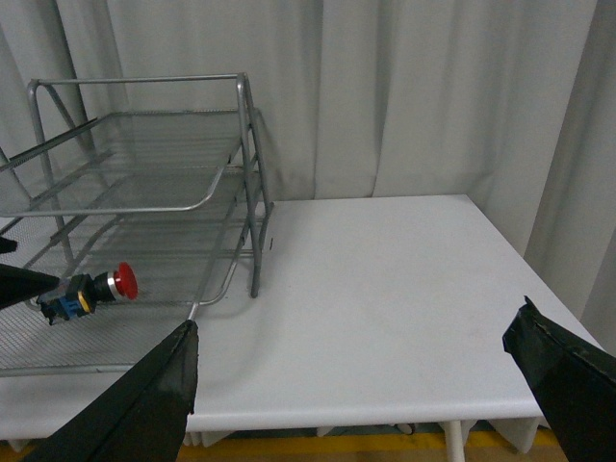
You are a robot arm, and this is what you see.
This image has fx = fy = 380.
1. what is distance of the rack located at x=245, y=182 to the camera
50.2 cm
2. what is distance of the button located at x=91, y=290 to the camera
35.0 cm
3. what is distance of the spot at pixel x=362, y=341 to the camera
44.1 cm
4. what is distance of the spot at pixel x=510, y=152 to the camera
68.3 cm
